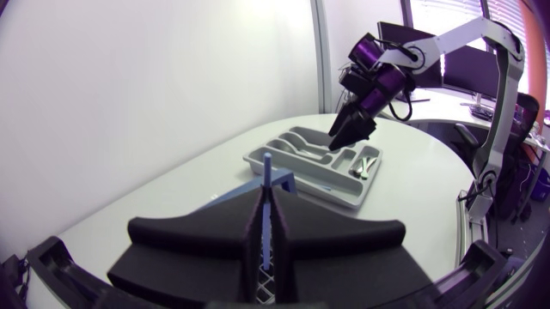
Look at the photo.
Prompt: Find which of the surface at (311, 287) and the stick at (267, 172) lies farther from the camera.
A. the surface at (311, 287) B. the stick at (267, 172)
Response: B

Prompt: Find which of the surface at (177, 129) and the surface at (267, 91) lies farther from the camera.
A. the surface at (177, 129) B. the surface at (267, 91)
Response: B

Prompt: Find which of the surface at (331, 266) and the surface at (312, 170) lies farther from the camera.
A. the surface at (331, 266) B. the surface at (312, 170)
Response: B

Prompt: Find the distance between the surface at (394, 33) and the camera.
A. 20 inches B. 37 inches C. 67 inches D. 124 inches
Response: B

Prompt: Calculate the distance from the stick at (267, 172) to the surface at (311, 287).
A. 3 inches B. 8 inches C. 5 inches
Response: A

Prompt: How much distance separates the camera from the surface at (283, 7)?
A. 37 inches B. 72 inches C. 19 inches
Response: A

